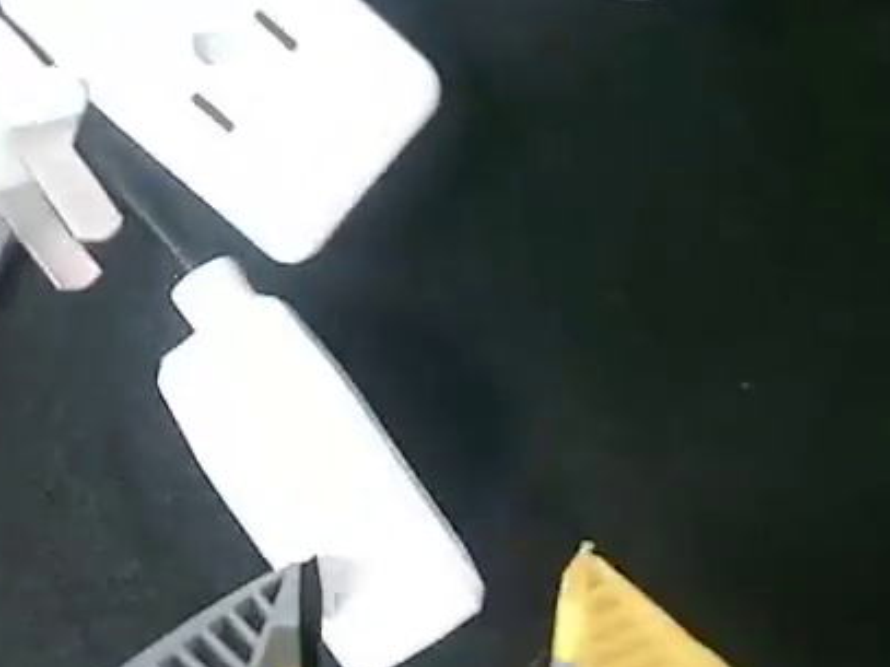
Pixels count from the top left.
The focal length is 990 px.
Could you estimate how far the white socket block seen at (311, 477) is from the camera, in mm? Roughly 122 mm
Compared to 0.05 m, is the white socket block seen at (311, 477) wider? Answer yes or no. No
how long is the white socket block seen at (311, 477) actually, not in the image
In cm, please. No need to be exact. Roughly 6 cm
